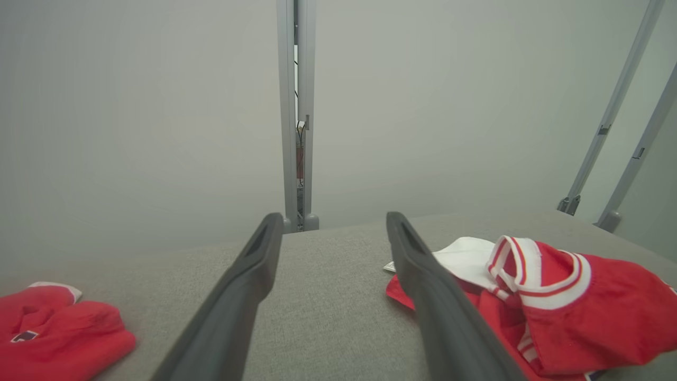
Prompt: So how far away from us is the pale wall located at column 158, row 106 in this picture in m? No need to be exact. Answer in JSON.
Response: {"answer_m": 0.48}

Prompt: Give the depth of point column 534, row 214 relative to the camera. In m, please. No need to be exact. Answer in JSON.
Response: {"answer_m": 0.50}

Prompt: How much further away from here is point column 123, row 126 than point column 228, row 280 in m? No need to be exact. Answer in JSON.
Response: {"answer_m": 0.41}

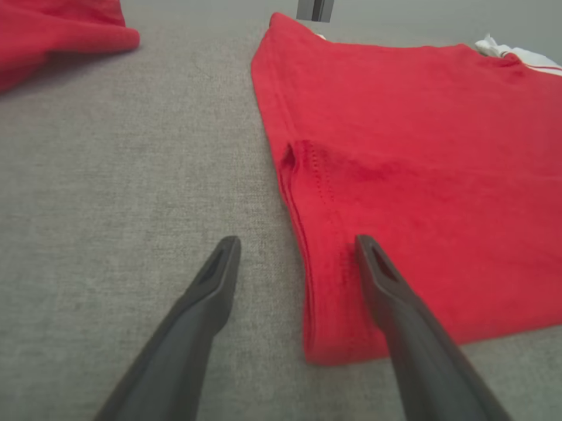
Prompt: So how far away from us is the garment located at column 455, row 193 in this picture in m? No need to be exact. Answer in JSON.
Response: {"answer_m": 0.14}

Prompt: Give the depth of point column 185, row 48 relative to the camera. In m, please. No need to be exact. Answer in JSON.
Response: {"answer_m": 0.22}

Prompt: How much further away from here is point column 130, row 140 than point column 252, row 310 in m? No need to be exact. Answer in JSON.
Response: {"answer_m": 0.04}

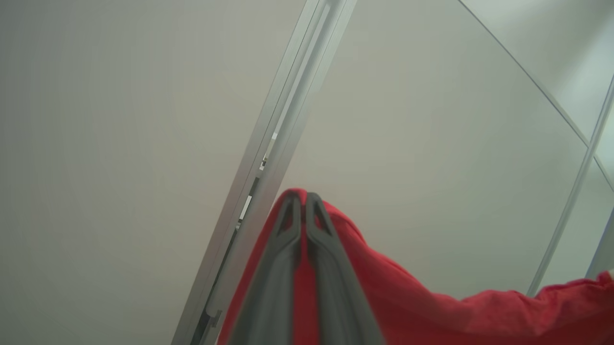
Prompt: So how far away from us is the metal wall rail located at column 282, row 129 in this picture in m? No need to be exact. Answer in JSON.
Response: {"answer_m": 0.37}

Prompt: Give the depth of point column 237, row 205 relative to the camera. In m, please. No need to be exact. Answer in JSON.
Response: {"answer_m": 0.37}

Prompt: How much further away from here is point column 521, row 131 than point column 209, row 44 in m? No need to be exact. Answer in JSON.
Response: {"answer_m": 0.31}

